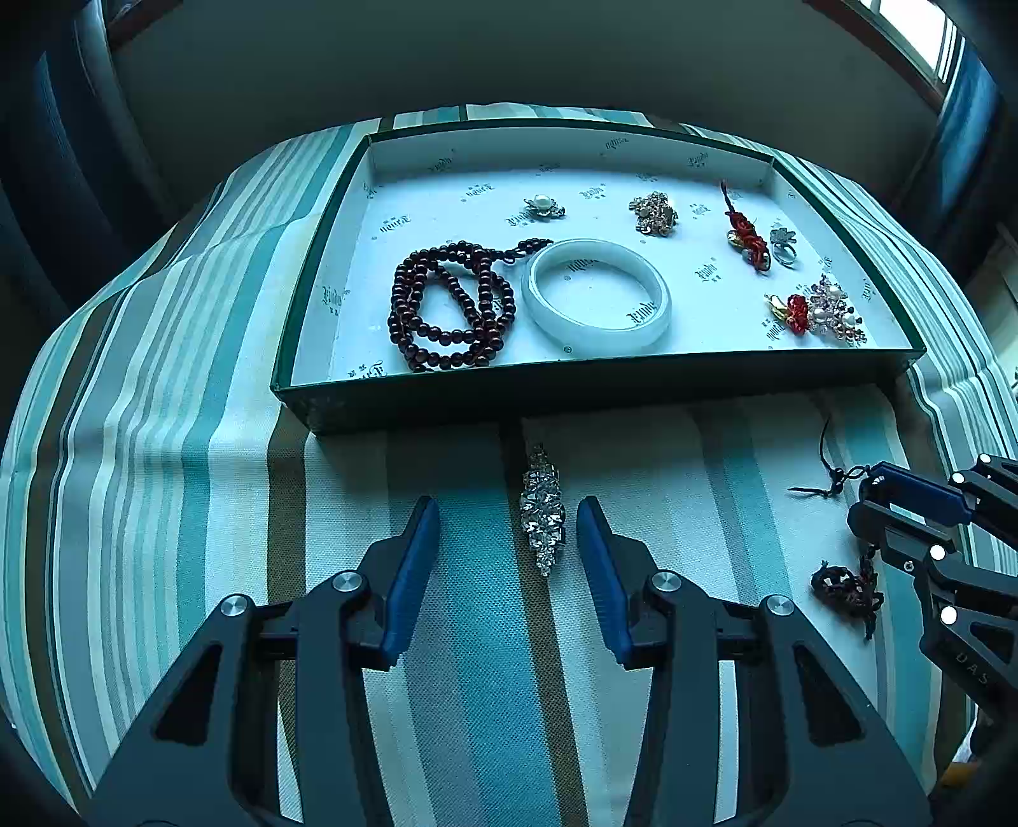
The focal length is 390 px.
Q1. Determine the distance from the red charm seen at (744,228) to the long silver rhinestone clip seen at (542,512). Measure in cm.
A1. 21.3

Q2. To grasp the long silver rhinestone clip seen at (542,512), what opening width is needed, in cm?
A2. 1.4

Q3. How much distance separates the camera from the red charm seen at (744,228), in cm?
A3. 19.3

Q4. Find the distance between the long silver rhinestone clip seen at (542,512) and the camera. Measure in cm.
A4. 12.3

